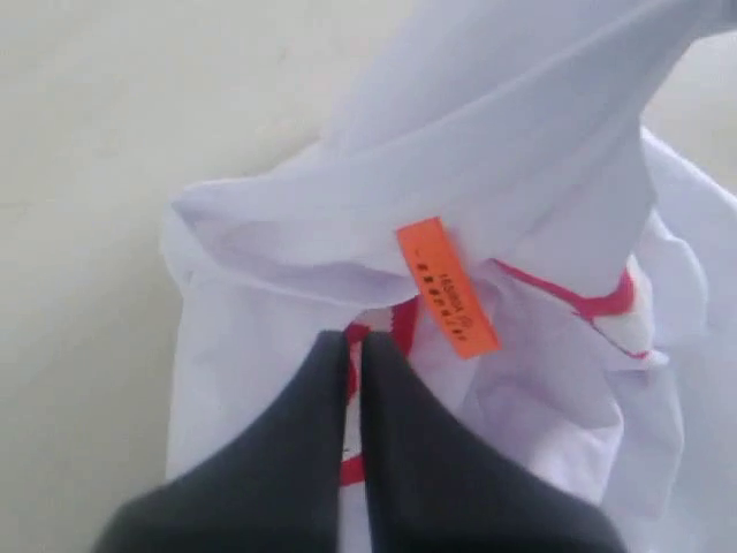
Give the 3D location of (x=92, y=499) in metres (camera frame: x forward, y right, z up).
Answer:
(0.235, -0.112, -0.102)

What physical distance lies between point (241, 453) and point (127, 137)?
0.22 metres

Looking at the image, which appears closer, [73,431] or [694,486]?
[73,431]

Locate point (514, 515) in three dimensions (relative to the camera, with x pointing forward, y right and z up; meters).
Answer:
(0.062, 0.016, -0.028)

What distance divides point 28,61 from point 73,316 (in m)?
0.12

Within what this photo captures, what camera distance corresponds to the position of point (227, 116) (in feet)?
0.90

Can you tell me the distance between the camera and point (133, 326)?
9.77 inches

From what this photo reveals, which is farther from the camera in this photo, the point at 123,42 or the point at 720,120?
the point at 720,120

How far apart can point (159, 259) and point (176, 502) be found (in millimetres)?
206

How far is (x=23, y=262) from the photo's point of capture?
9.57 inches

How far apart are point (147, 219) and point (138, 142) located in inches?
1.43

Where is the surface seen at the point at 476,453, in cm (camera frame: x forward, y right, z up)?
(7.8, 1.5, -2.8)

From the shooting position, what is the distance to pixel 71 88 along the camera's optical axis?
259 mm

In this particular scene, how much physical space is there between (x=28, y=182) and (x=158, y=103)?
66mm

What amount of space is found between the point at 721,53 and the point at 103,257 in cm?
38.4

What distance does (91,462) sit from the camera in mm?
237

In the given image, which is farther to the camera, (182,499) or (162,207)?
(162,207)

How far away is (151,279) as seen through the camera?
25.3 cm

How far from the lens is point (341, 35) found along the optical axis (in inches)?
11.58

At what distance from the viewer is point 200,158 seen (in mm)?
267

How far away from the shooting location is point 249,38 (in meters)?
0.28

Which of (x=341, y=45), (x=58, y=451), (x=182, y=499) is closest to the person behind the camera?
(x=182, y=499)

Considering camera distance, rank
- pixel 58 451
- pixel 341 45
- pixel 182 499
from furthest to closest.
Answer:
pixel 341 45 > pixel 58 451 > pixel 182 499
